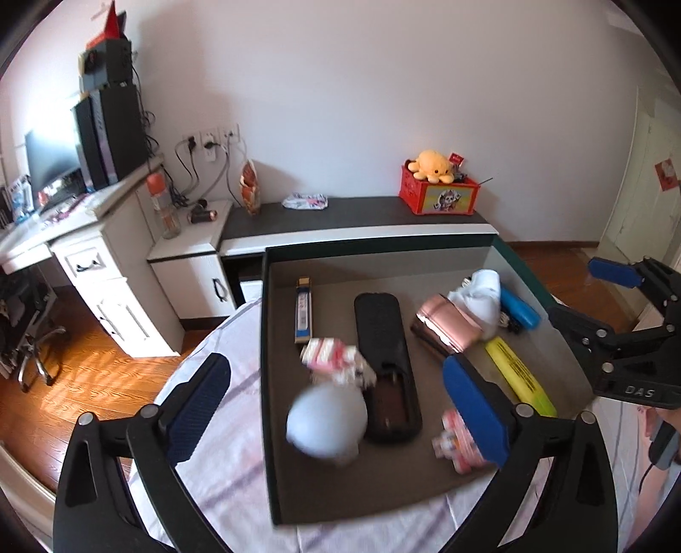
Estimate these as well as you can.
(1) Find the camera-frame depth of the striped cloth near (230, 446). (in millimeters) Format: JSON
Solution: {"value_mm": 158}
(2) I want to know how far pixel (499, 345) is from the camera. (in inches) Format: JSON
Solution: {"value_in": 8.4}
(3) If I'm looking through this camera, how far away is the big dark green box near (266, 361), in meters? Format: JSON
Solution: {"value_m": 0.169}
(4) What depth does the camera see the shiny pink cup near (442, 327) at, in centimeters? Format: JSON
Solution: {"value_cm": 20.0}
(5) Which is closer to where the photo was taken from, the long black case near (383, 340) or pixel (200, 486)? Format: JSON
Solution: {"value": "pixel (200, 486)"}
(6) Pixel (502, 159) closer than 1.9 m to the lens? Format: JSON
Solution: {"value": true}
